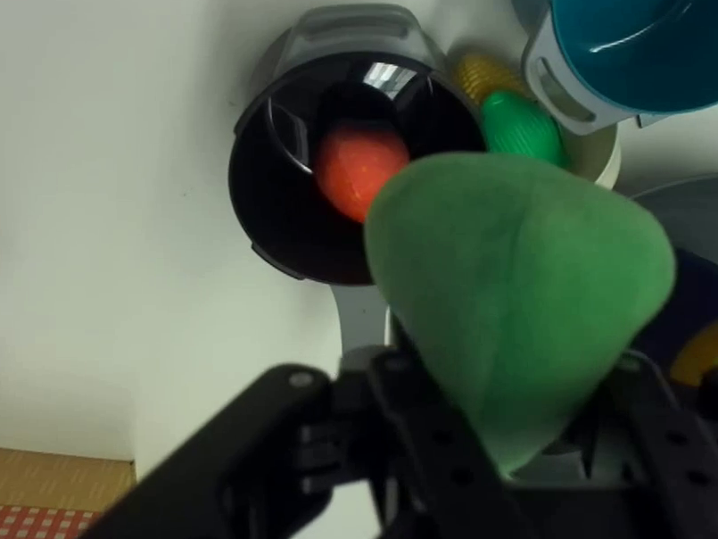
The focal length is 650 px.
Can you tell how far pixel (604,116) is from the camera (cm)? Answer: About 28.4 centimeters from the camera.
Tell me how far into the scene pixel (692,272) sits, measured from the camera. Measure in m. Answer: Its depth is about 0.373 meters.
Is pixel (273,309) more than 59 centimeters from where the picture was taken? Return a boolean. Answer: False
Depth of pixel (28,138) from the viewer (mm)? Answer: I'd estimate 348 millimeters.
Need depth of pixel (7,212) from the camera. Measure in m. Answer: Somewhere near 0.369 meters.
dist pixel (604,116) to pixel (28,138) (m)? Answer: About 0.291 meters.
